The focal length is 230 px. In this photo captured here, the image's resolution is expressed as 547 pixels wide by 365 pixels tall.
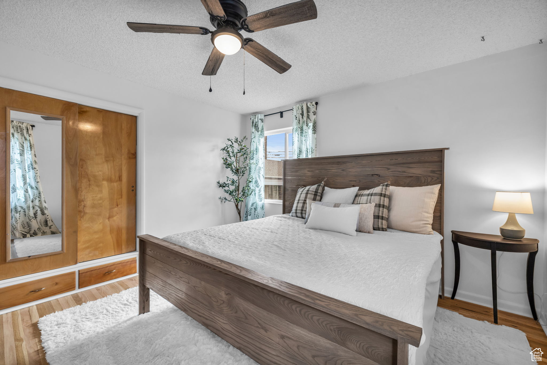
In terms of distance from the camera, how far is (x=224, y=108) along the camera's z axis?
415cm

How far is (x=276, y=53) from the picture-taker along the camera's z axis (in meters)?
2.36

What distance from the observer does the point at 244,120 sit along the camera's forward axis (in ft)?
15.2

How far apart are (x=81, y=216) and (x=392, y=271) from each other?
10.4 ft

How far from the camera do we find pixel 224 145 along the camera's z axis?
14.0 ft

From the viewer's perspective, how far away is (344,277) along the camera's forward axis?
3.78 ft

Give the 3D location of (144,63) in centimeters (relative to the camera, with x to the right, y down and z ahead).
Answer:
(-143, -132, 257)

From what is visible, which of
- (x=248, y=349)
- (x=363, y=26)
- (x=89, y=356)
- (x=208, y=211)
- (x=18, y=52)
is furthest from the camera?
(x=208, y=211)

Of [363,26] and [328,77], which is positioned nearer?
[363,26]

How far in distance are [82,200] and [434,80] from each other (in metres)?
4.24

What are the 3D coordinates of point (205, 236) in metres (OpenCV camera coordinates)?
(-0.59, 0.47, 2.00)

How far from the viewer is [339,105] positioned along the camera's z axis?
131 inches

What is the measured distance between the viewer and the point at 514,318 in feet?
6.76

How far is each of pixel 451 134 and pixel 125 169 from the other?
392 centimetres

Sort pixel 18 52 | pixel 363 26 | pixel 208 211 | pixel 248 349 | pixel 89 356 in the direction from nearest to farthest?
pixel 248 349
pixel 89 356
pixel 363 26
pixel 18 52
pixel 208 211

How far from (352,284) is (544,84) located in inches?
104

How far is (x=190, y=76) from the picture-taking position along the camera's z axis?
287 centimetres

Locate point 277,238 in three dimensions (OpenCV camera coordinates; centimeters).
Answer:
(3, 47, 194)

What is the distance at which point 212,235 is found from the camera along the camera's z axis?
79.7 inches

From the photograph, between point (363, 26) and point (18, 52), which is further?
point (18, 52)

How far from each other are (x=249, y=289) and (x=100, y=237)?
250cm

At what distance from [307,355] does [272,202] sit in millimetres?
3285
